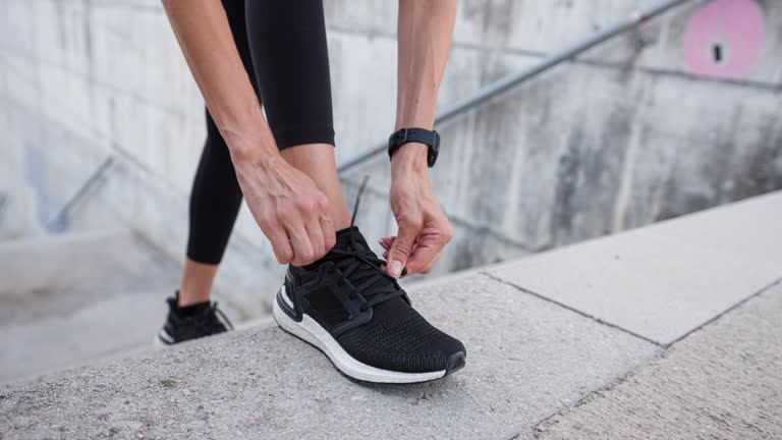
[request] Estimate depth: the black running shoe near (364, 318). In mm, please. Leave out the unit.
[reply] 863
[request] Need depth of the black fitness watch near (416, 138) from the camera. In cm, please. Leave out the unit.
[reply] 91.9
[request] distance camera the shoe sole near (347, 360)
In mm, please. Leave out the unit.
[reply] 843
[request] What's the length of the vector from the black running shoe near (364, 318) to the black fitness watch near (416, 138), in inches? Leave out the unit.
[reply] 8.6
